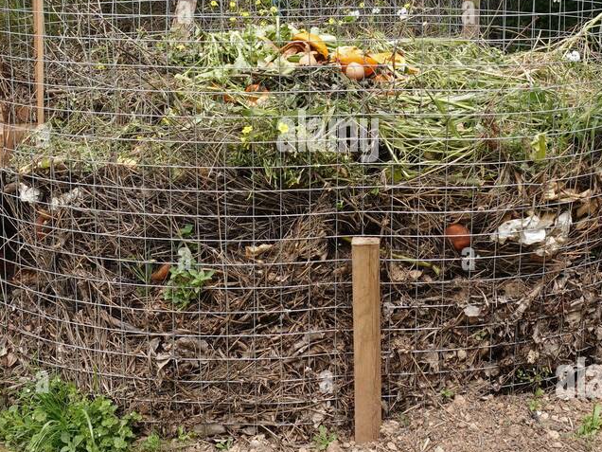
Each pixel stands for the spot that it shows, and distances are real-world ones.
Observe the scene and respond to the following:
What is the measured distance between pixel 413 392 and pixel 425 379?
0.07 m

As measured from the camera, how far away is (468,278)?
393 centimetres

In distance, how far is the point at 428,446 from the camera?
382 centimetres

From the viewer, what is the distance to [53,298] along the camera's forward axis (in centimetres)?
412

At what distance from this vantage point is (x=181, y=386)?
3.94 m

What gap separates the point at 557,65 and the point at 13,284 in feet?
7.61

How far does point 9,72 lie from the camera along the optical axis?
16.9 ft

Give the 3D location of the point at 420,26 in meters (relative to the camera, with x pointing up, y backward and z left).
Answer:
(1.14, -6.21, -0.68)

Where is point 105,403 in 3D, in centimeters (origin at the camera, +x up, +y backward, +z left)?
(-63, -394, 69)

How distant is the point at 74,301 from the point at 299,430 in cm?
95

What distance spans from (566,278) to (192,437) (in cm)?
149

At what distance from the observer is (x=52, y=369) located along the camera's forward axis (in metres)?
4.12

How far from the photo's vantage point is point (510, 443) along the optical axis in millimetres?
3824

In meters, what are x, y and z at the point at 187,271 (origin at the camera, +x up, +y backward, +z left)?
(-0.16, -3.87, 0.40)

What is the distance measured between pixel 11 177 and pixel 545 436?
2188 millimetres

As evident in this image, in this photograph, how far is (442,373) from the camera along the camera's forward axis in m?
3.99

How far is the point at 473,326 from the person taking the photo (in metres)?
3.98

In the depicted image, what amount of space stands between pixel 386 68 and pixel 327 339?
3.45 ft
